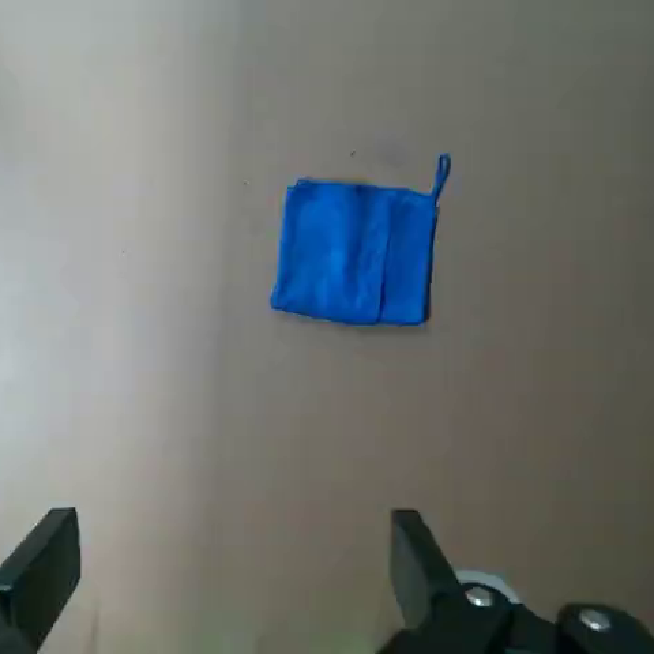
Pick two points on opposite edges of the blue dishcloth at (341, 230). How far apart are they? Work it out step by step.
True size ≈ 16.6 cm
Opposite edges: (283, 222), (432, 243)
Apparent size = √((432 − 283)² + (243 − 222)²) = 150 px
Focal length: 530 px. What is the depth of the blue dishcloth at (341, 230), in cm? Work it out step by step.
Depth = focal length × true size / apparent size = 530 × 16.6 / 150 = 58.7 cm
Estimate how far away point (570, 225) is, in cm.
58.0
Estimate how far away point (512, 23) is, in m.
0.554
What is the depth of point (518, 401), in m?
0.607
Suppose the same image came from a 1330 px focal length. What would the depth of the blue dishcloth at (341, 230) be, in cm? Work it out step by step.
Depth = focal length × true size / apparent size = 1330 × 16.6 / 150 = 147.2 cm
